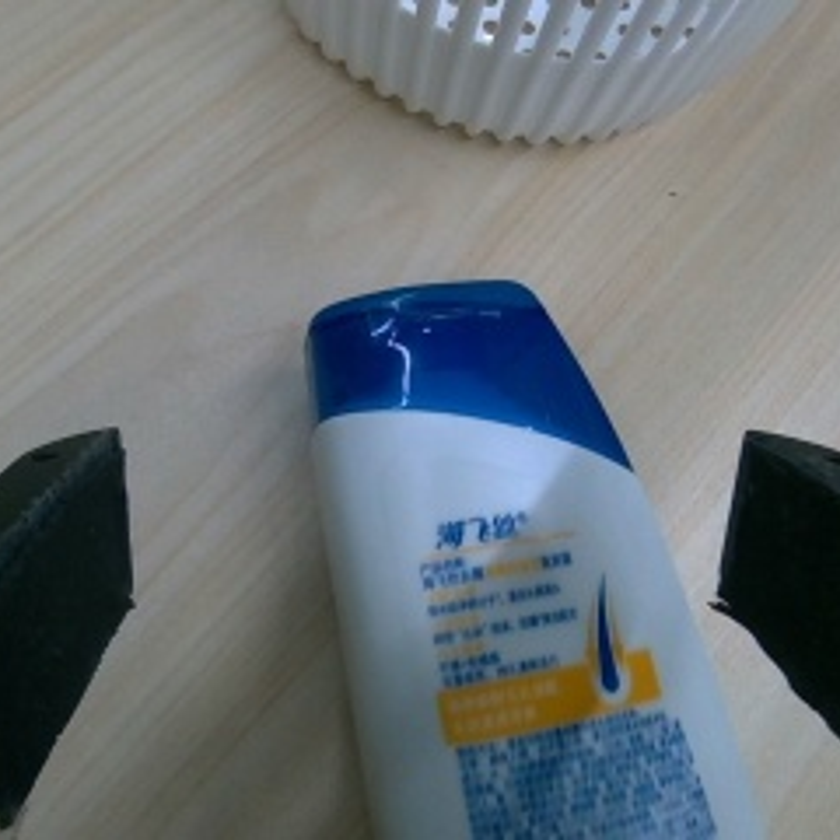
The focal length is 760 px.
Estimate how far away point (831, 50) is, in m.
0.19
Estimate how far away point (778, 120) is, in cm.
18.4
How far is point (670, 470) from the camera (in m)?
0.16
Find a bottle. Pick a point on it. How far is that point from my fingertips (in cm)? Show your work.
Where the fingertips would meet: at (425, 470), depth ≈ 11.4 cm
Bottle: at (530, 593), depth ≈ 11.2 cm
Forward = object depth − fingertip depth = 11.2 − 11.4 = -0.2 cm
Right of the fingertips ≈ 1.5 cm
Down from the fingertips ≈ 1.8 cm
Straight-line distance = √(forward² + right² + down²) = √((-0.2)² + 1.5² + 1.8²) = 2.4 cm
